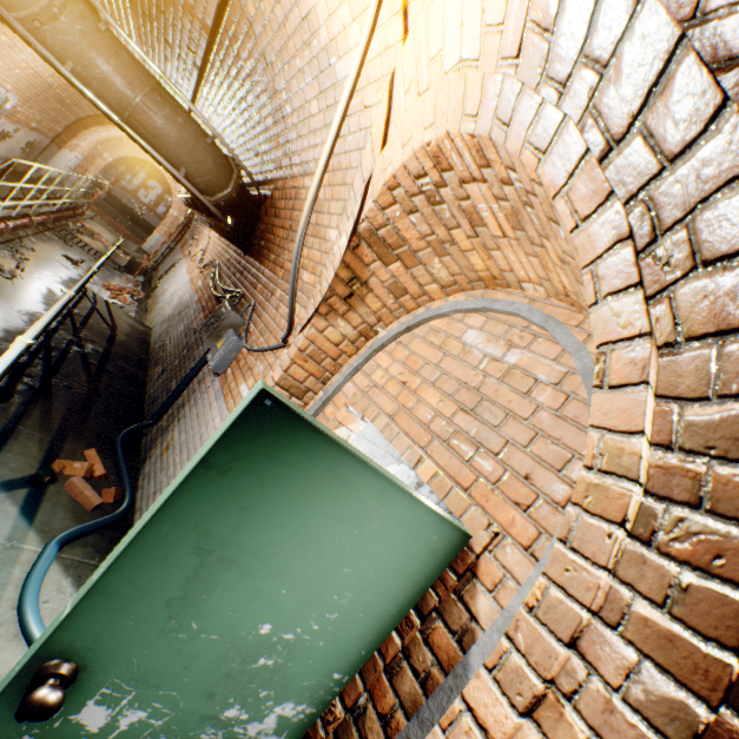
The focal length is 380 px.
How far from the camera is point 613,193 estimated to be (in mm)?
896

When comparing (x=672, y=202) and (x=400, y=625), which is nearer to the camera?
(x=672, y=202)

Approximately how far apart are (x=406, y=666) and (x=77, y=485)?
3.05 metres

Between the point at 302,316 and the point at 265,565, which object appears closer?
the point at 265,565

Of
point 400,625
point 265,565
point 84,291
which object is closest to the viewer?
point 265,565

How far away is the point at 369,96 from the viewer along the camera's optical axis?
79.3 inches

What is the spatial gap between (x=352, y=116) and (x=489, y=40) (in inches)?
48.3

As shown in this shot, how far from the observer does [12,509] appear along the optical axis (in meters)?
2.61

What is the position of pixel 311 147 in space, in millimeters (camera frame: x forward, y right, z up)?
(2926, -449, 1719)

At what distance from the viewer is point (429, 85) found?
4.88 ft

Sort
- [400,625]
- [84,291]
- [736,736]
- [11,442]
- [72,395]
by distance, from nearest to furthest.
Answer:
[736,736] < [400,625] < [11,442] < [72,395] < [84,291]

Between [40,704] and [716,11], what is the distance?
2.24 metres

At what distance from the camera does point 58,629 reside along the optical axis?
3.36ft

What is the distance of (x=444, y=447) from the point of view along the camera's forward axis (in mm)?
1783

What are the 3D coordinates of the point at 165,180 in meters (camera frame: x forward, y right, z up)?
(30.97, -16.79, 15.52)

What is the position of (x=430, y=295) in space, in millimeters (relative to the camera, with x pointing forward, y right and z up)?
(2387, 387, 469)

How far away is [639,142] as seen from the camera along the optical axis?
0.88 m

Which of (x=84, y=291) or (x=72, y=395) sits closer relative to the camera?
(x=72, y=395)

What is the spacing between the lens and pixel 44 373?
4.15 meters

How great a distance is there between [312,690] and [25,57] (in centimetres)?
1078

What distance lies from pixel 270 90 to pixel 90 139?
1731 centimetres

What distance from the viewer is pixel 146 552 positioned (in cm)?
104

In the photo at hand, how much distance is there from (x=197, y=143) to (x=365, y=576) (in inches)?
146
